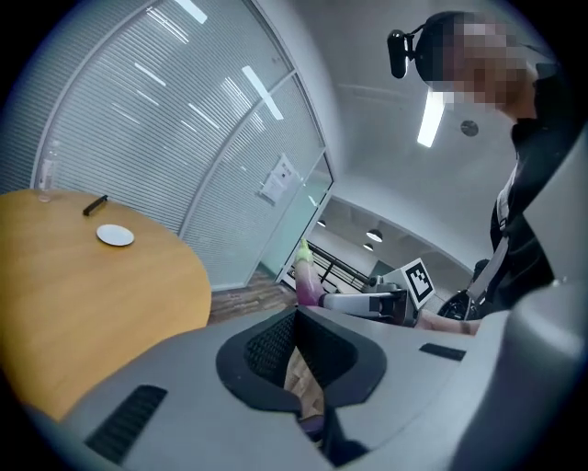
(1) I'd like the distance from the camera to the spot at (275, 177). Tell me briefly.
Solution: Close to 4.7 ft.
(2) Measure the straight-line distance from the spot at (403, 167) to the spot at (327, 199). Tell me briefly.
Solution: Estimated: 5.3 ft.
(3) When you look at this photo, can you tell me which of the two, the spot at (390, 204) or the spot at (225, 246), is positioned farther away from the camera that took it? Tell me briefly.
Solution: That's the spot at (390, 204).
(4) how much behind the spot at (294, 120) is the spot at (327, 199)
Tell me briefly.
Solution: 5.1 ft farther.
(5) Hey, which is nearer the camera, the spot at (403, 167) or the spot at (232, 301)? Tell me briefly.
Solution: The closer one is the spot at (232, 301).
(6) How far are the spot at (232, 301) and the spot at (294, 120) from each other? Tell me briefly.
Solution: Roughly 7.1 ft in a straight line.
